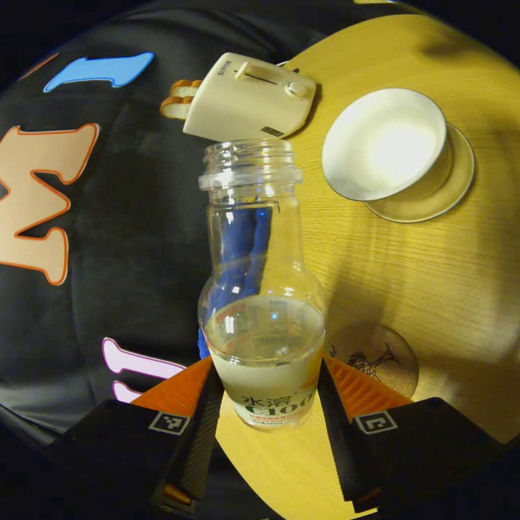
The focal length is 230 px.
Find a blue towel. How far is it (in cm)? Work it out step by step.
Location: (247, 232)
Edge pixels: (221, 255), (264, 262)
Span in the image = √((264 - 221)² + (262 - 255)²) = 44 px
Real span ≈ 1.7 cm
Depth = focal length × real span / span in the image = 230 × 1.7 / 44 = 8.9 cm
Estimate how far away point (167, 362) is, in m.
0.421
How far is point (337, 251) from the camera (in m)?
0.196
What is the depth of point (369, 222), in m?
0.169
